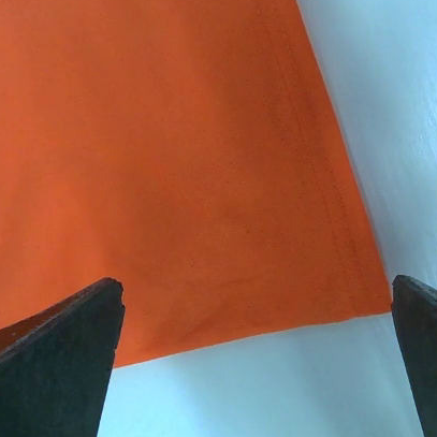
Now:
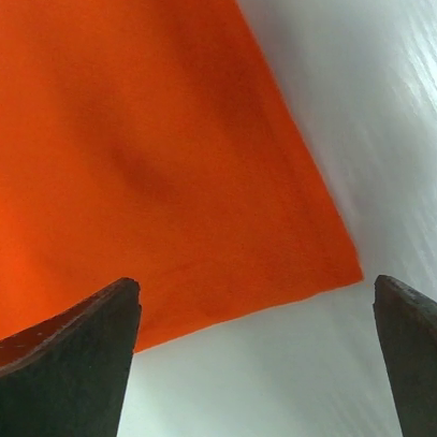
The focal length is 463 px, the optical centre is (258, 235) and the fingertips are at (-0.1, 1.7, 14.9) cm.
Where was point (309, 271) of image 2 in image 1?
[348, 296]
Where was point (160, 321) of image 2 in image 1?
[210, 326]
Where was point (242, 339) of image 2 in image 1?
[285, 352]
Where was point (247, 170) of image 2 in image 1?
[305, 201]
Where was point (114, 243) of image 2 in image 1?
[182, 253]
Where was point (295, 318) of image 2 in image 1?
[333, 338]
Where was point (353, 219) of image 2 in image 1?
[393, 252]
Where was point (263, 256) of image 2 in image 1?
[310, 278]
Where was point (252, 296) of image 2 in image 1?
[296, 313]
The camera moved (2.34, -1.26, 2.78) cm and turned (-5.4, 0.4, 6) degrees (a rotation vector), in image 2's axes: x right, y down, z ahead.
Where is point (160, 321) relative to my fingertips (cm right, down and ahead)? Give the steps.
Same point in image 1: (210, 326)
Lens distortion: small
Corrected for the turn = (210, 326) rotated by (5.4, -0.4, -6) degrees = (215, 286)
Parallax in x = 215 - 160 = 55 px
Pixels from centre = 215 - 258 = -43 px
Depth = (focal length × move right - pixels from centre × move ahead) / parallax = (463 × 2.34 - (-43) × 2.78) / 55 = (1083.42 - (-119.54)) / 55 = 1202.96 / 55 = 21.9 cm
Right of the camera = (x - centre x) × depth / focal length = (160 - 258) × 21.9 / 463 = -4.6 cm
Down from the camera = (y - centre y) × depth / focal length = (321 - 235) × 21.9 / 463 = 4.1 cm
Offset = (right, down, depth) - fingertips = (-4.6, 4.1, 21.9) - (-0.1, 1.7, 14.9) = (-4.5, 2.4, 7.0) cm
Between the fingers? no
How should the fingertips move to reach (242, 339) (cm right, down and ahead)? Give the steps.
Same point in image 1: (285, 352)
Lens distortion: small
Corrected for the turn = (285, 352) rotated by (5.4, -0.4, -6) degrees = (291, 303)
Parallax in x = 291 - 242 = 49 px
Pixels from centre = 291 - 258 = 33 px
Depth = (focal length × move right - pixels from centre × move ahead) / parallax = (463 × 2.34 - 33 × 2.78) / 49 = (1083.42 - 91.74) / 49 = 991.68 / 49 = 20.2 cm
Right of the camera = (x - centre x) × depth / focal length = (242 - 258) × 20.2 / 463 = -0.7 cm
Down from the camera = (y - centre y) × depth / focal length = (339 - 235) × 20.2 / 463 = 4.5 cm
Offset = (right, down, depth) - fingertips = (-0.7, 4.5, 20.2) - (-0.1, 1.7, 14.9) = (-0.6, 2.8, 5.3) cm
Between the fingers? no
